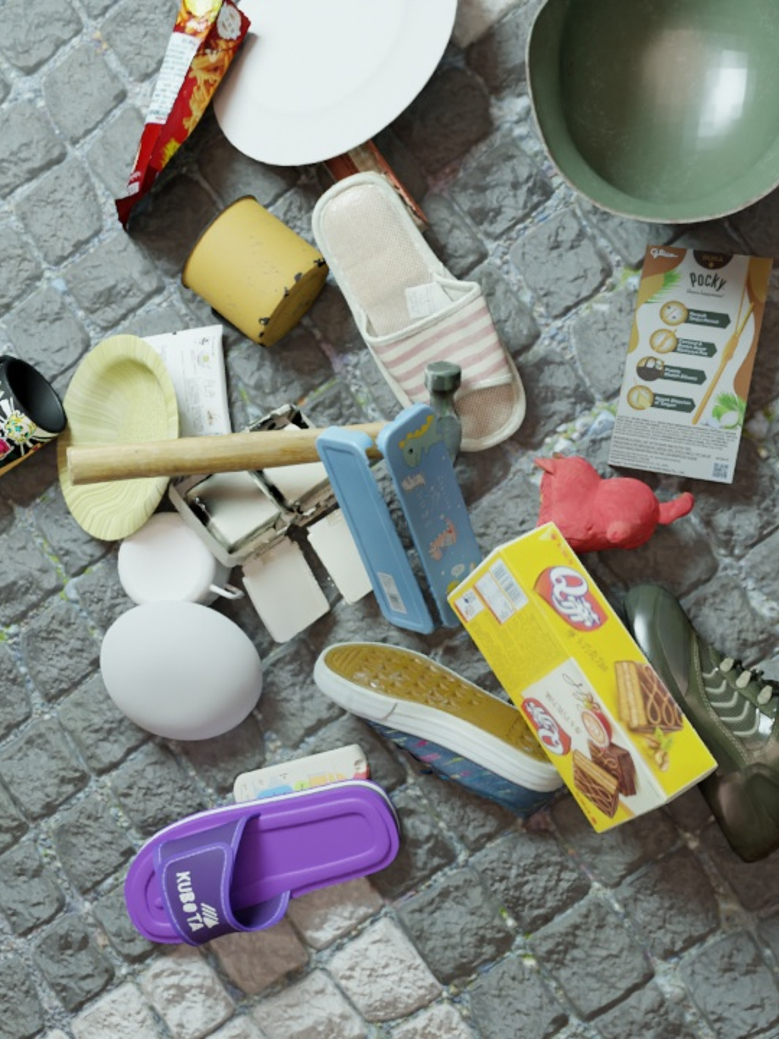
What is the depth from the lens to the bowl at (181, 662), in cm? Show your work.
Edge pixels: (100, 670), (263, 670)
True size parallel to the image plane ~ 14.5 cm
Apparent size = 263 - 100 = 163 px
Focal length ~ 1320 px
Depth = focal length * true size / apparent size = 1320 * 14.5 / 163 = 117.4 cm
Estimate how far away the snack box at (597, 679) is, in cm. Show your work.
Edge pixels: (495, 547), (662, 806)
True size parallel to the image plane ~ 24.7 cm
Apparent size = sqrt((662 - 495)**2 + (806 - 547)**2) = 308 px
Depth = focal length * true size / apparent size = 1320 * 24.7 / 308 = 105.9 cm
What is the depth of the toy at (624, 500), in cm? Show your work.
Edge pixels: (535, 460), (690, 511)
True size parallel to the image plane ~ 13.6 cm
Apparent size = sqrt((690 - 535)**2 + (511 - 460)**2) = 163 px
Depth = focal length * true size / apparent size = 1320 * 13.6 / 163 = 110.1 cm
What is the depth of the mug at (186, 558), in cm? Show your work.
Edge pixels: (117, 570), (229, 570)
True size parallel to the image plane ~ 10.1 cm
Apparent size = 229 - 117 = 112 px
Depth = focal length * true size / apparent size = 1320 * 10.1 / 112 = 119.0 cm
